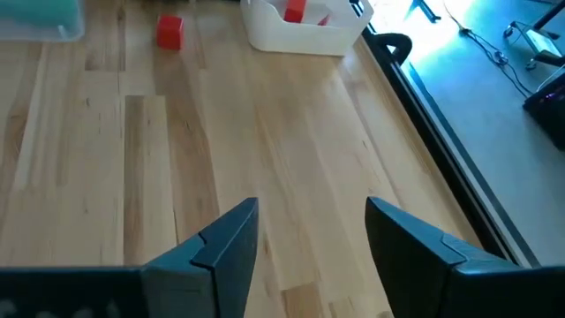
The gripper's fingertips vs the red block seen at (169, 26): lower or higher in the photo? lower
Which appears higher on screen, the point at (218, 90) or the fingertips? the point at (218, 90)
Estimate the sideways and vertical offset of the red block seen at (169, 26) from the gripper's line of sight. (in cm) 17.0 to the left, 8.9 up
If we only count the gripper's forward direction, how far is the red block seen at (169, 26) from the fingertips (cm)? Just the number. 32.4
